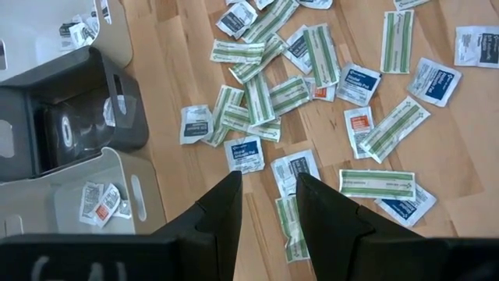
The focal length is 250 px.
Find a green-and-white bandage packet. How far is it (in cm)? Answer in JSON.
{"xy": [383, 184], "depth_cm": 30.6}
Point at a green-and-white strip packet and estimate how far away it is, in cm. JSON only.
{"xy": [409, 113], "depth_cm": 31.1}
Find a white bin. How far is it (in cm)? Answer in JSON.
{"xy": [32, 18], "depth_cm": 40.8}
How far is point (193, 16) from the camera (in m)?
0.39
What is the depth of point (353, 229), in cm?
6.2
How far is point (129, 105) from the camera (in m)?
0.35
